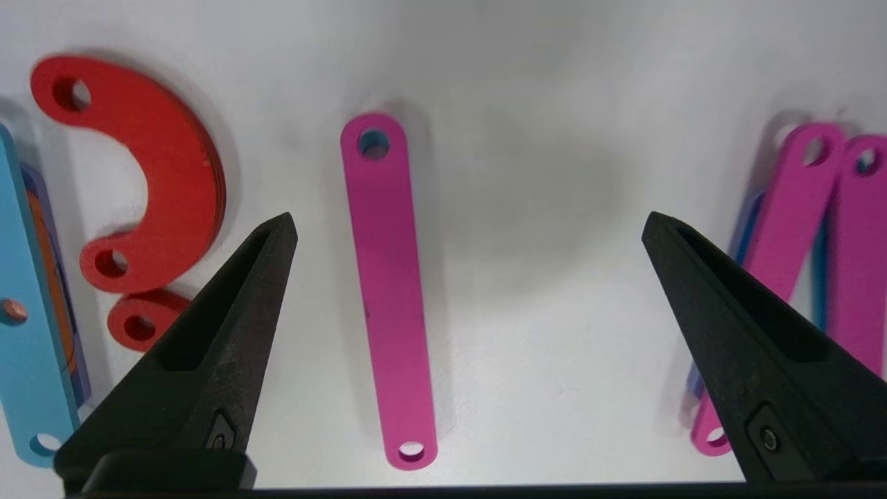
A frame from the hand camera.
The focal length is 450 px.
**Measure the width of the pink bar from the image. I need it in centimeters.**
2 centimeters

